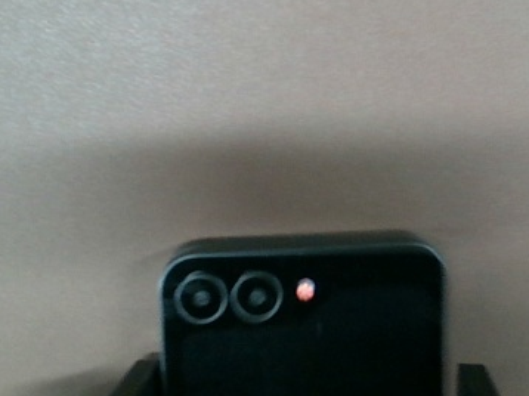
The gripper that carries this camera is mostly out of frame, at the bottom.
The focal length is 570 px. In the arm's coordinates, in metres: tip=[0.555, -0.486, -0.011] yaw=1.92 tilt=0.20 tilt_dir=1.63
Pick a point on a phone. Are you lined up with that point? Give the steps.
Phone: pixel (305, 359)
Spot straight below the gripper: (311, 382)
Gap right in the picture ≈ -0.004 m
Gap up in the picture ≈ 0.021 m
Picture right, in the arm's axes = (cos(yaw), sin(yaw)) = (cos(1.92), sin(1.92)) = (-0.342, 0.940)
Picture up, in the arm's axes = (-sin(yaw), cos(yaw)) = (-0.940, -0.342)
Move = gap right * picture right + gap up * picture up = -0.004 * (-0.342, 0.940) + 0.021 * (-0.940, -0.342) = (-0.018, -0.011) m
Goal = tip + move = (0.555, -0.486) + (-0.018, -0.011) = (0.537, -0.497) m
Distance to move = sqrt((-0.018)^2 + (-0.011)^2) = 0.021 m
Lined up (within 0.02 m)? 0.021 >= 0.02, so no
